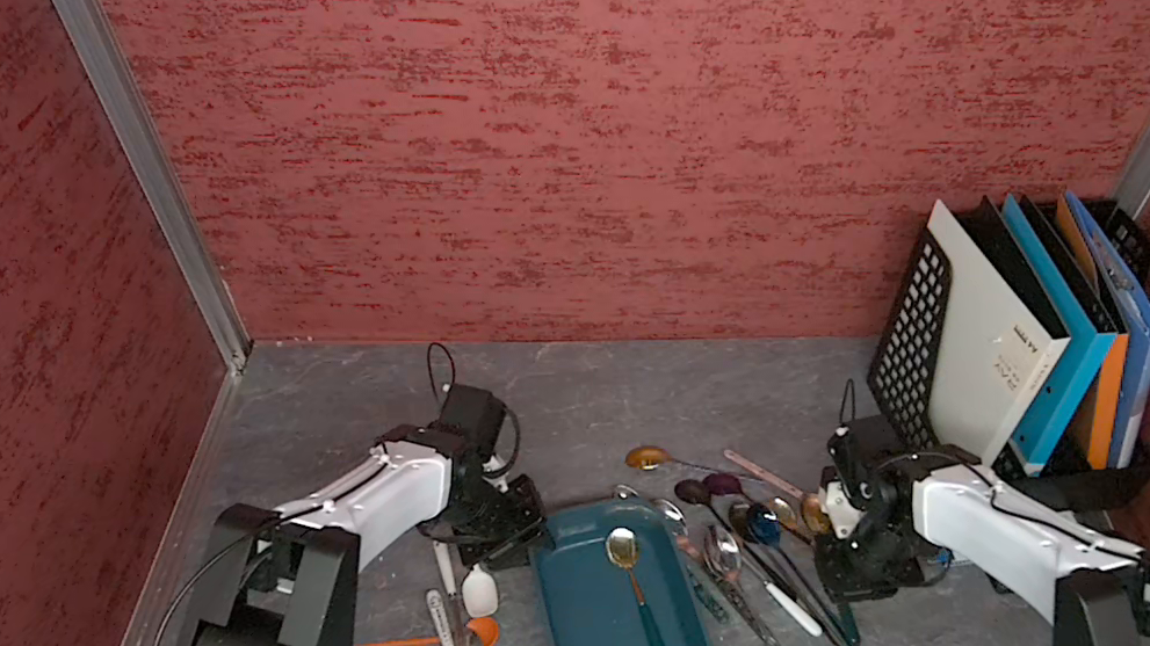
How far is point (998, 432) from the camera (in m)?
0.922
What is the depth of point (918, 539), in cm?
76.0
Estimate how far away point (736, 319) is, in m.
1.231
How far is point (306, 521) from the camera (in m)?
0.553
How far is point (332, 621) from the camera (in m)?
0.515
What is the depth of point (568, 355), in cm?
122.8
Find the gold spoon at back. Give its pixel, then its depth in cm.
(652, 457), 111.3 cm
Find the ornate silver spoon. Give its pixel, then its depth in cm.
(722, 547), 98.4 cm
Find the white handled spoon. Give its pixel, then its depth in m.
(772, 589), 0.973 m
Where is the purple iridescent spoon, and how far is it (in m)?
(700, 492), 1.069 m
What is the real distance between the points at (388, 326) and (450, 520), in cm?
51.5
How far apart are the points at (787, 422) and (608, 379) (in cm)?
25.8
